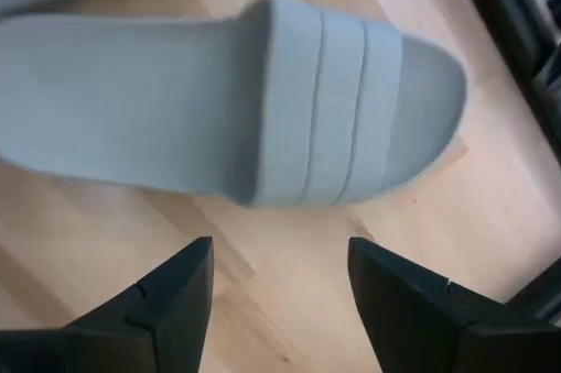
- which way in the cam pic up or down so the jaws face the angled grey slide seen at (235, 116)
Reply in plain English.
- For pointing at the angled grey slide seen at (235, 116), the required shift in the wrist image is up.
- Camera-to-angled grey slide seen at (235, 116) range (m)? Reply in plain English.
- The picture puts the angled grey slide seen at (235, 116) at a depth of 0.188 m.
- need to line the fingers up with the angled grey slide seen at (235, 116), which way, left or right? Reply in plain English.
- Relative to the gripper, the angled grey slide seen at (235, 116) is on the left.
